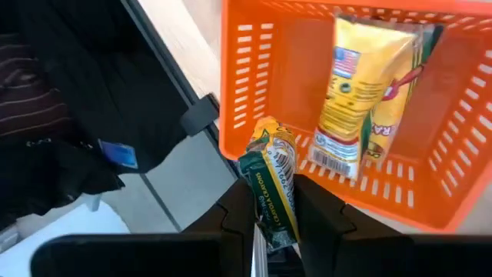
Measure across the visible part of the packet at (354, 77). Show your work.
Actual span ≈ 9.8 cm
Endpoints: (316, 163), (380, 21)
Span in pixels = √((380 − 316)² + (163 − 21)²) = 156 px
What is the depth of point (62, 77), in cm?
55.4
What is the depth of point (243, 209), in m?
0.071
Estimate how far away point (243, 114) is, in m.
0.193
